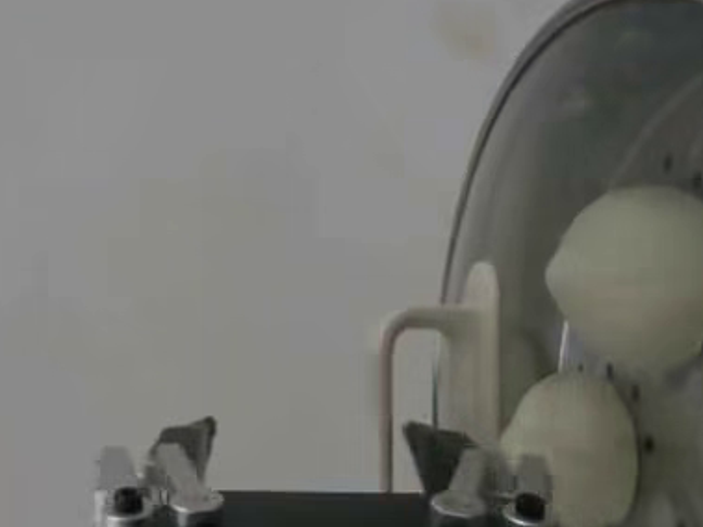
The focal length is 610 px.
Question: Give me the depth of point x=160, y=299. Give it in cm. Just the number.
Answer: 52.4

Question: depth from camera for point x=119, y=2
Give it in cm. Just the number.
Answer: 53.8

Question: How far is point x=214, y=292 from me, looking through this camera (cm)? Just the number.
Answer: 52.9

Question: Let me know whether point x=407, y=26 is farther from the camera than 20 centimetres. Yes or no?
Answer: Yes.

